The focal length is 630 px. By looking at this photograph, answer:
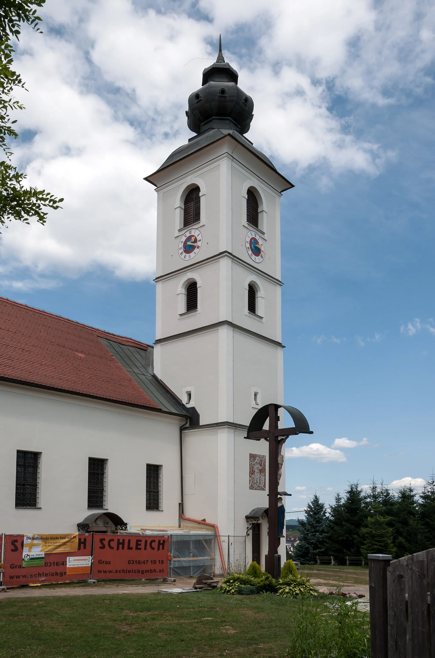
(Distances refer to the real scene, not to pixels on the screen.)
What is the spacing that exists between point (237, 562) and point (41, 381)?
34.3 feet

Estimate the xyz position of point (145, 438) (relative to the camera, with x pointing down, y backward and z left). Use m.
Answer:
(4.36, -25.28, 2.89)

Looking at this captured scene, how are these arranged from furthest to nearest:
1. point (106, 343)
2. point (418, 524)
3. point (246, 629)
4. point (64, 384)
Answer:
point (418, 524)
point (106, 343)
point (64, 384)
point (246, 629)

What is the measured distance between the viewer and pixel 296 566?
27.1m

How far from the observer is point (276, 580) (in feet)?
52.7

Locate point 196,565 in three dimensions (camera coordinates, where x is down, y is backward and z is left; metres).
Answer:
(8.29, -22.11, 0.72)

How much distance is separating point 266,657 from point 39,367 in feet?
52.3

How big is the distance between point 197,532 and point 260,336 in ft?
30.6

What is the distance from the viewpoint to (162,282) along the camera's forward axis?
101 feet

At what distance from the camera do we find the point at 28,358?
22594 mm

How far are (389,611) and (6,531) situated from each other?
16845 millimetres

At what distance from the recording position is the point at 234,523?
25.0 m

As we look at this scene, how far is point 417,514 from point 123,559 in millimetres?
25544

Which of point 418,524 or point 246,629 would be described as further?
point 418,524

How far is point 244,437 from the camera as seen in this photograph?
21750mm

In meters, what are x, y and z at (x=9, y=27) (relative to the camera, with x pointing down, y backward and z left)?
(-4.03, -8.45, 2.78)

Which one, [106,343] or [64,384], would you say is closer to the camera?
[64,384]

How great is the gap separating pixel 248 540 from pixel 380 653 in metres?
21.1

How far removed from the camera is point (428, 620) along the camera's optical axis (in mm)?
4441

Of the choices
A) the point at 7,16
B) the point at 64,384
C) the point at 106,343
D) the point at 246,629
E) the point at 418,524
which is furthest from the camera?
the point at 418,524

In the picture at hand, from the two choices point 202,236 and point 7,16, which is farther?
point 202,236

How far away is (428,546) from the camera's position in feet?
119

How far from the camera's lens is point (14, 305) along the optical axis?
2566 centimetres
